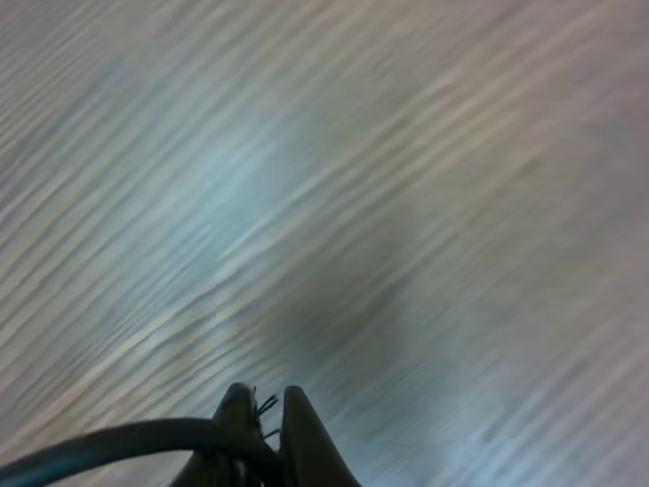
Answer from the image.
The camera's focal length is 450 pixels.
1. How far is point <260, 267> to point <50, 86>? Measure in m.
0.152
2. How far into the scene is point <114, 347>, counting from the camera? Measure in m.
0.232
3. In this image, is point <260, 267> over 0.4 m away from the camera?
no
4. Find the depth of point <78, 29>. Measure in m.
0.230
5. Point <94, 90> is how far from the camera? Measure in m.
0.231
